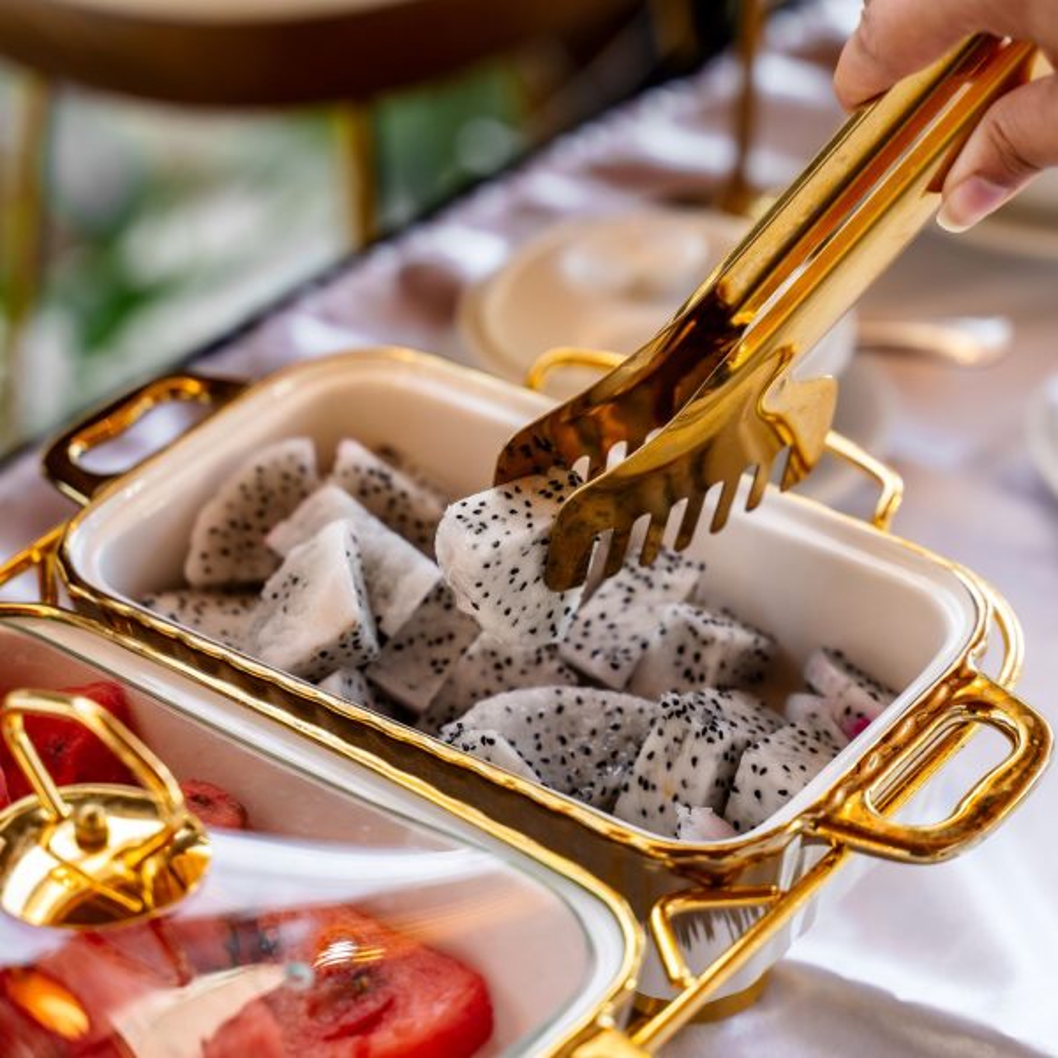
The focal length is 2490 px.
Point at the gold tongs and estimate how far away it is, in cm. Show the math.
Pixel: (755, 328)
Opposite edges: (549, 582), (1004, 43)
Size in pixels = sqrt((1004 - 549)^2 + (582 - 43)^2) = 705 px
Real size ≈ 18.3 cm
Distance from the camera = focal length * real size / size in pixels = 2490 * 18.3 / 705 = 64.6 cm
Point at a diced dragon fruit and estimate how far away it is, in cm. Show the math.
Pixel: (376, 554)
Opposite edges: (300, 505), (424, 598)
Size in pixels = sqrt((424 - 300)^2 + (598 - 505)^2) = 155 px
Real size ≈ 4.4 cm
Distance from the camera = focal length * real size / size in pixels = 2490 * 4.4 / 155 = 70.7 cm
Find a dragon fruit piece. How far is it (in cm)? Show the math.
Pixel: (568, 736)
Opposite edges: (466, 713), (637, 752)
Size in pixels = sqrt((637 - 466)^2 + (752 - 713)^2) = 175 px
Real size ≈ 4.7 cm
Distance from the camera = focal length * real size / size in pixels = 2490 * 4.7 / 175 = 66.9 cm
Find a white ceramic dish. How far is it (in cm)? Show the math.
Pixel: (746, 570)
Opposite edges: (55, 450), (1028, 782)
Size in pixels = sqrt((1028 - 55)^2 + (782 - 450)^2) = 1028 px
Real size ≈ 29.2 cm
Distance from the camera = focal length * real size / size in pixels = 2490 * 29.2 / 1028 = 70.7 cm
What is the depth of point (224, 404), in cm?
75.8
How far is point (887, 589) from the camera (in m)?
0.698
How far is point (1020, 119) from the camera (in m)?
0.647
